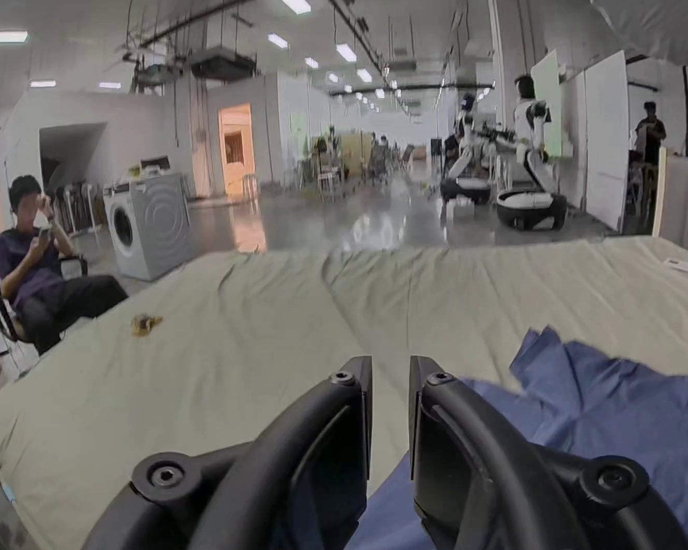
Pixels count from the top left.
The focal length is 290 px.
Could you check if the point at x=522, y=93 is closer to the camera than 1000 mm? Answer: no
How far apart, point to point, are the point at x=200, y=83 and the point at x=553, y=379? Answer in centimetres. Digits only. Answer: 878.2
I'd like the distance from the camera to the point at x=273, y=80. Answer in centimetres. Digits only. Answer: 594.7
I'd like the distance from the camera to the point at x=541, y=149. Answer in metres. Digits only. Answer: 2.186
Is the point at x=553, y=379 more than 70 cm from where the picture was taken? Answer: no
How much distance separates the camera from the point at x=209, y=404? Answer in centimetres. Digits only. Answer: 43.9
